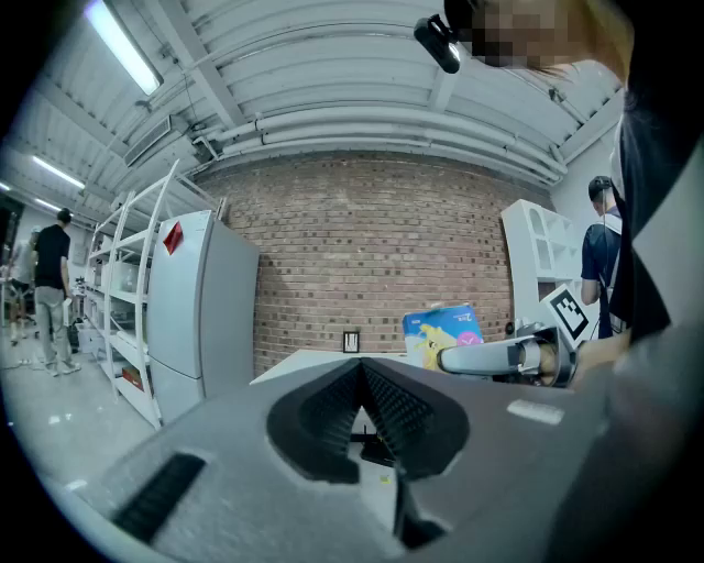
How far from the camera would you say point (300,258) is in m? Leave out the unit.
1.25
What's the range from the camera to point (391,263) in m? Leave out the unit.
1.23
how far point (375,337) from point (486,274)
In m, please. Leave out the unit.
1.07
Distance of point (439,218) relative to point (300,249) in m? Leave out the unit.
1.18
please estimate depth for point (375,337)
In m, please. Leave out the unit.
1.15
